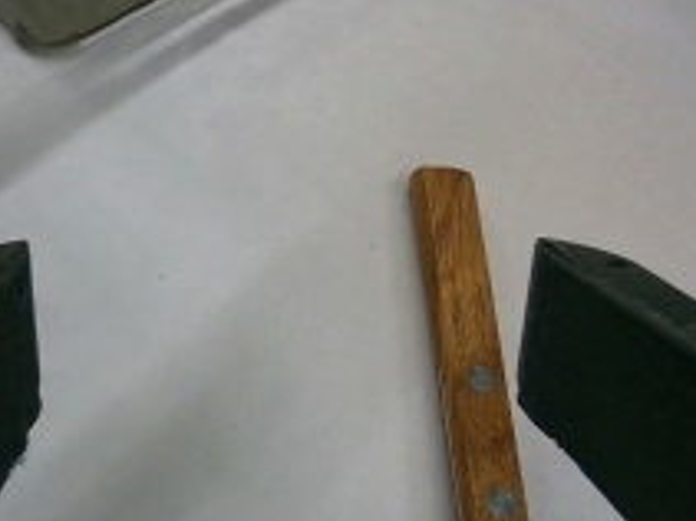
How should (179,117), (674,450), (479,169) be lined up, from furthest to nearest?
(479,169), (179,117), (674,450)

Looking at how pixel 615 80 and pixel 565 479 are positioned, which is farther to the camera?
pixel 615 80

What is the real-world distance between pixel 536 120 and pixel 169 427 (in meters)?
0.147

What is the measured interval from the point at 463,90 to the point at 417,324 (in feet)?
0.281

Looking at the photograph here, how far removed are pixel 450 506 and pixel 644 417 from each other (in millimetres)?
83

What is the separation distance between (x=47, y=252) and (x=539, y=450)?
121mm

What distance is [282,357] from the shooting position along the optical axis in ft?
0.538

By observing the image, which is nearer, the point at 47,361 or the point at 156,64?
the point at 47,361

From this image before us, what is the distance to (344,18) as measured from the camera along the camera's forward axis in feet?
0.757

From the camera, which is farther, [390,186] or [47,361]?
[390,186]

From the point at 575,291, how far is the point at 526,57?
17.0 cm

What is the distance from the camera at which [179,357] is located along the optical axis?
0.156 metres

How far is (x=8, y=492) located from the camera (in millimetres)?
132

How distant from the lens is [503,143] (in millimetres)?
221

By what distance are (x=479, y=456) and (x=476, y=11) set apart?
159mm

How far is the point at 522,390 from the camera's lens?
0.104 meters

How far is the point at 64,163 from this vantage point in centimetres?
17.2

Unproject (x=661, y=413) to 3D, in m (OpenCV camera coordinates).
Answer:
(0.032, 0.016, 0.082)

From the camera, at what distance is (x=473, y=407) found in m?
0.160

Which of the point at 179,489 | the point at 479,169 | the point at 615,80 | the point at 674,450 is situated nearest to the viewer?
the point at 674,450

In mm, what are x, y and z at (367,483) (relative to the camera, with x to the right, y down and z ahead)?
(3, 47, 155)

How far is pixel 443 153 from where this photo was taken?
0.694 ft

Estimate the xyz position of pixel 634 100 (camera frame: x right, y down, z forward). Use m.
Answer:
(0.091, -0.052, 0.248)
